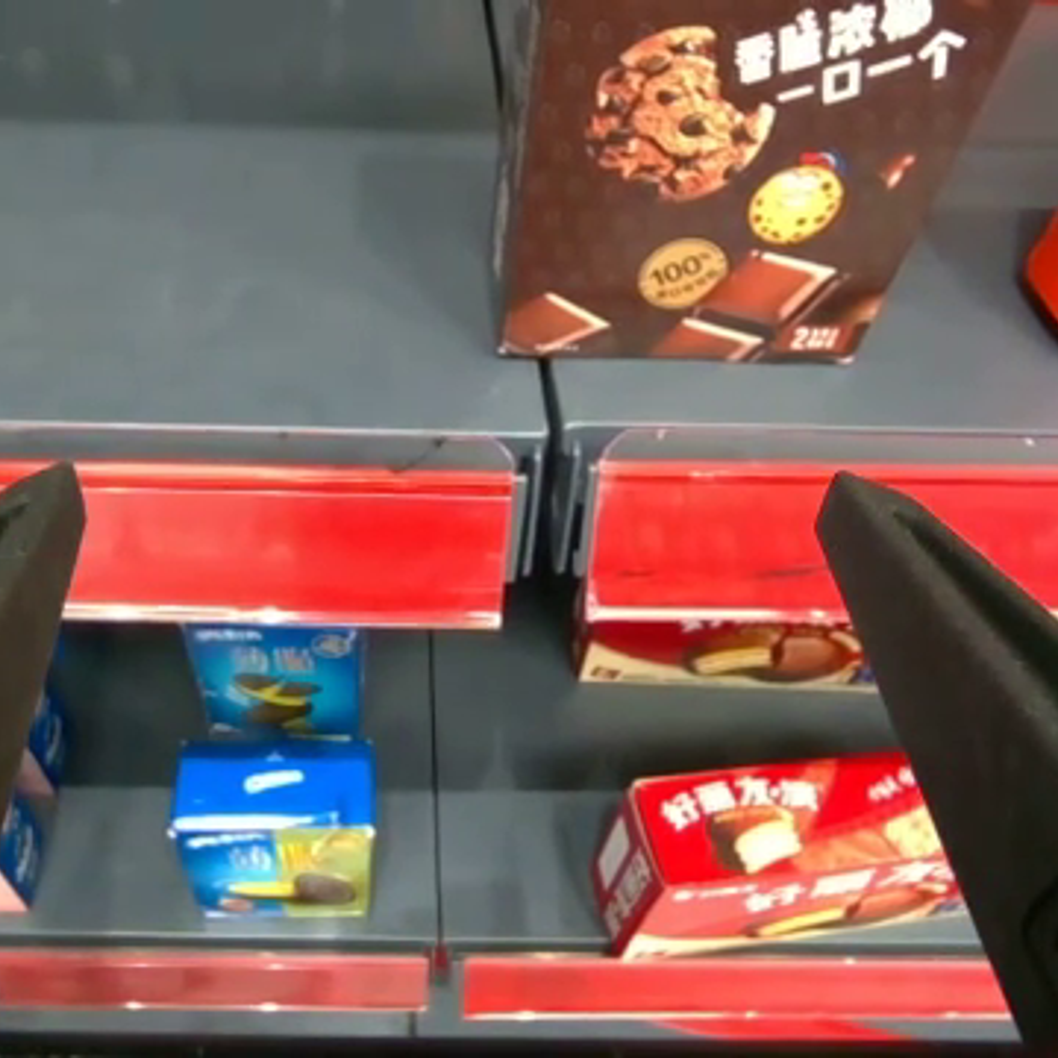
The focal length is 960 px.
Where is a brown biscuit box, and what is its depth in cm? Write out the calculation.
Location: (736, 130)
Opposite edges: (501, 180), (941, 180)
Span in pixels = 941 - 501 = 440 px
Actual span: about 9.3 cm
Distance = focal length * actual span / span in pixels = 960 * 9.3 / 440 = 20.3 cm
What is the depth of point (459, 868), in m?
0.58
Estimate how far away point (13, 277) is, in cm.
26.5
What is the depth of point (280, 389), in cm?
23.8
